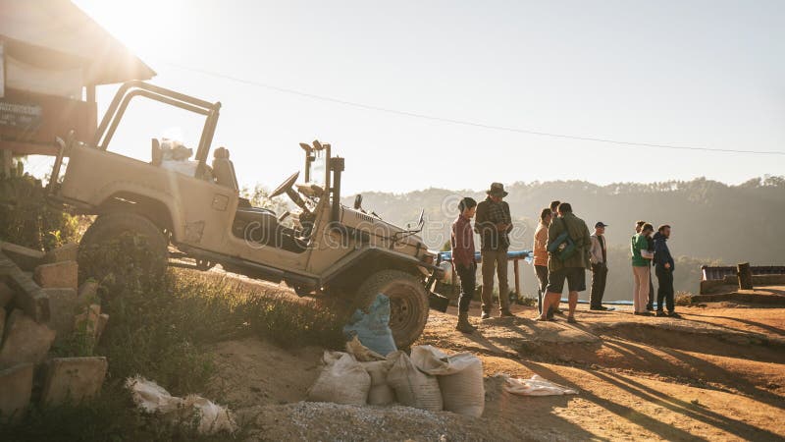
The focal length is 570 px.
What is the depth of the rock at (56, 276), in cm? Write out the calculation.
Opposite edges: (34, 274), (78, 274)
True span ~ 33.8 cm
Span in pixels = 78 - 34 = 44 px
Depth = focal length * true span / span in pixels = 570 * 33.8 / 44 = 437.9 cm
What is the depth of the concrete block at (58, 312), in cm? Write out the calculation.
Opposite edges: (59, 288), (59, 336)
True span ~ 34.6 cm
Span in pixels = 336 - 288 = 48 px
Depth = focal length * true span / span in pixels = 570 * 34.6 / 48 = 410.9 cm
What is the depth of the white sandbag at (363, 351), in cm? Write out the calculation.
Opposite edges: (351, 338), (384, 360)
True span ~ 40.0 cm
Span in pixels = sqrt((384 - 351)**2 + (360 - 338)**2) = 40 px
Depth = focal length * true span / span in pixels = 570 * 40.0 / 40 = 570.0 cm
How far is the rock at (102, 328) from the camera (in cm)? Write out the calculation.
Opposite edges: (103, 312), (96, 342)
True span ~ 23.4 cm
Span in pixels = sqrt((103 - 96)**2 + (342 - 312)**2) = 31 px
Depth = focal length * true span / span in pixels = 570 * 23.4 / 31 = 430.3 cm
